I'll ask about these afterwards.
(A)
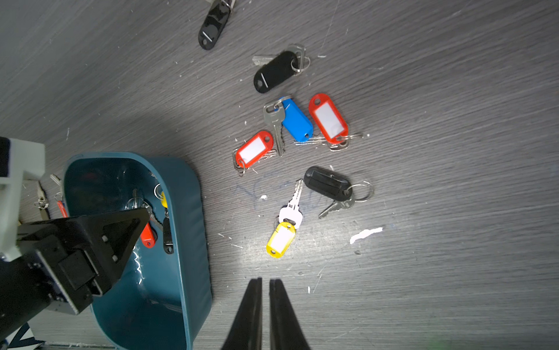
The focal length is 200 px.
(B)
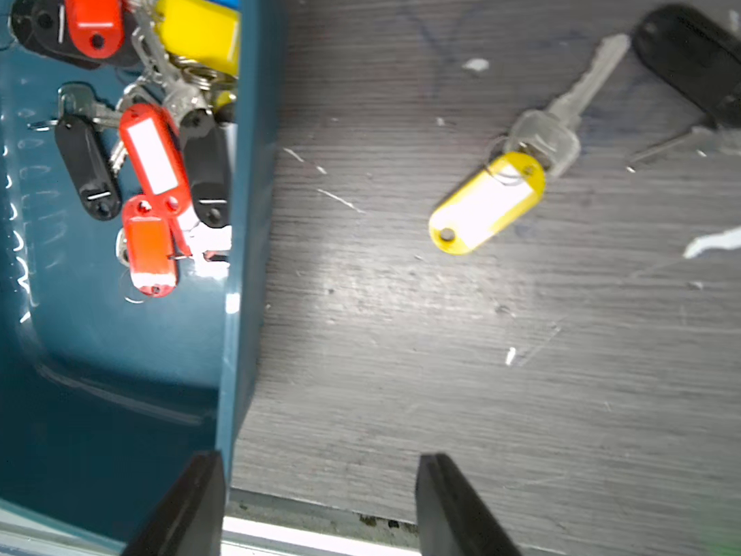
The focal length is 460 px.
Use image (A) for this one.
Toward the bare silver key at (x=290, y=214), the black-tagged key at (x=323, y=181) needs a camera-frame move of 32 mm left, 35 mm down and 21 mm forward.
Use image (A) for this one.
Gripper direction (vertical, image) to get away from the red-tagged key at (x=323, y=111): down.
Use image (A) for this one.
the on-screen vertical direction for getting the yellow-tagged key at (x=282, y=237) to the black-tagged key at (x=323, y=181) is up
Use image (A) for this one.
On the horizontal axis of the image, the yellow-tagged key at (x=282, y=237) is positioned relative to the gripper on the right.
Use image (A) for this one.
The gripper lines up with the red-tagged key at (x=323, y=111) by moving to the right.
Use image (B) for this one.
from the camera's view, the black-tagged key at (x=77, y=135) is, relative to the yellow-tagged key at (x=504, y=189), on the left.
